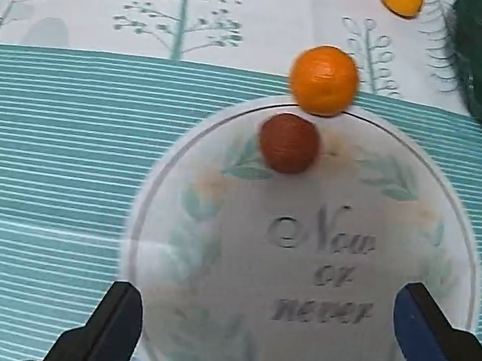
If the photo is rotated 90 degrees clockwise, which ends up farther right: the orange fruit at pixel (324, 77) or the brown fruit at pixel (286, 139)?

the orange fruit

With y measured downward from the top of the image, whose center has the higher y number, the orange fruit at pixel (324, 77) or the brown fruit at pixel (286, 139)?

the brown fruit

